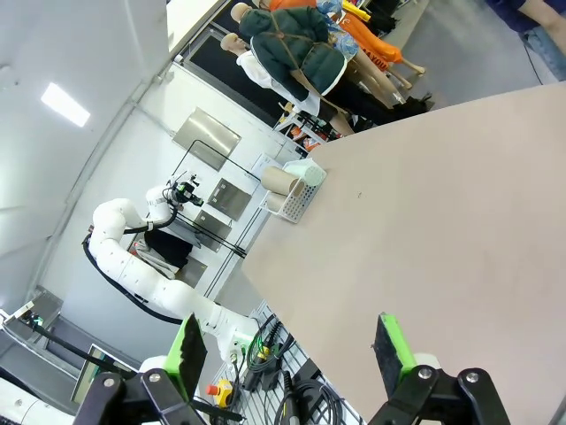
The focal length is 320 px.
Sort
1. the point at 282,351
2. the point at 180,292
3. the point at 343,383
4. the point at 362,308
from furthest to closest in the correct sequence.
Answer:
the point at 180,292
the point at 282,351
the point at 362,308
the point at 343,383

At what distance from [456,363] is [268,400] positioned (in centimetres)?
66.4

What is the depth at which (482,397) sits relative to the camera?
7.4 centimetres

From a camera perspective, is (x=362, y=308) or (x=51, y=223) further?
(x=51, y=223)

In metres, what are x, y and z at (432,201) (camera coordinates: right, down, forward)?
(0.252, -0.036, 0.516)

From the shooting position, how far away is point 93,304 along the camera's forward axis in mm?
3569

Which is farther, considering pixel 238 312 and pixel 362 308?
pixel 238 312

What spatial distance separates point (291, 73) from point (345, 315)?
1.92 meters

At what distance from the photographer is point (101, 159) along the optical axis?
3691 mm

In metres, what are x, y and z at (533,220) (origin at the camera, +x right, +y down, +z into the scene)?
(0.314, -0.002, 0.322)

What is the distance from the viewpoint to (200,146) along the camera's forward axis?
4.12 meters

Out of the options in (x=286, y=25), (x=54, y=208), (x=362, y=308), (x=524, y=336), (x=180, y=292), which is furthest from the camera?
(x=54, y=208)

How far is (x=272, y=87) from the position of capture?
233.0 centimetres

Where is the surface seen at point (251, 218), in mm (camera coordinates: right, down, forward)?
(-479, -57, 4387)

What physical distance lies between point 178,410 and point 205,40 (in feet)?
15.42

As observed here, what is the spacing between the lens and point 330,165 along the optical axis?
100.5 centimetres

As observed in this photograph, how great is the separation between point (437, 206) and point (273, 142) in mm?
4076

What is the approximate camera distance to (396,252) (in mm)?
528

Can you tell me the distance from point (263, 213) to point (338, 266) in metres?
3.80

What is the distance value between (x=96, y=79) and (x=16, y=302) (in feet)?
9.75

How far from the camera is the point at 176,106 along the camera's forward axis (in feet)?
12.95

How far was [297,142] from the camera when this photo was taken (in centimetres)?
368.3
